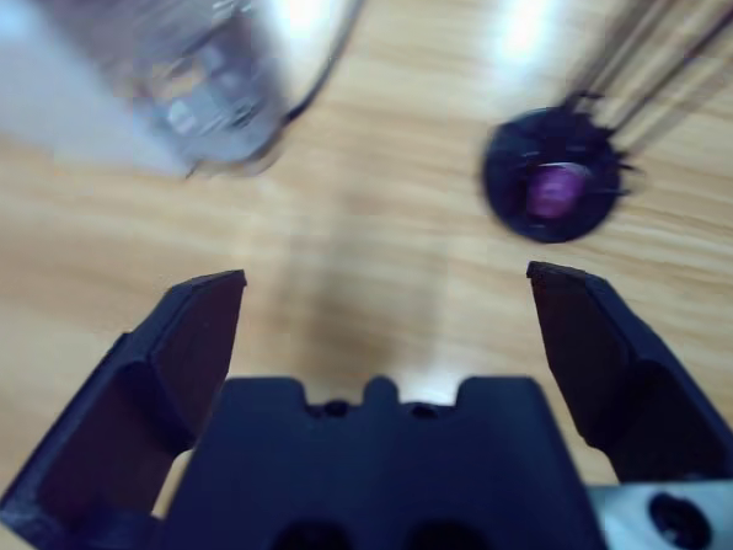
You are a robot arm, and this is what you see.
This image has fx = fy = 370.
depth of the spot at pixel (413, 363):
10 in
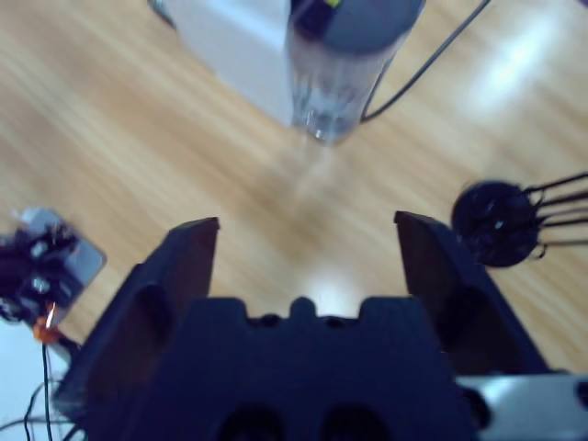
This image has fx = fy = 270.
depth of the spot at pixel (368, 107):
14 in
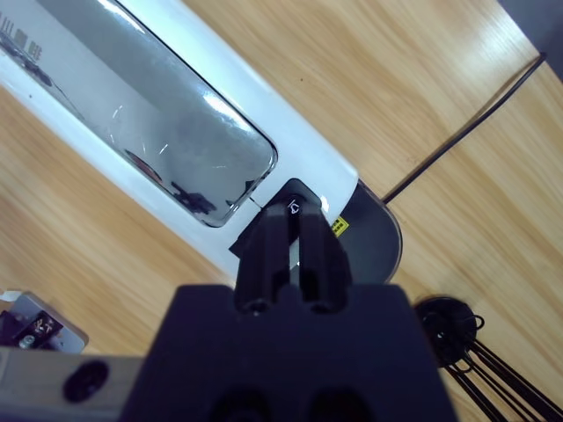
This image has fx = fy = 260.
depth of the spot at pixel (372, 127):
13 in
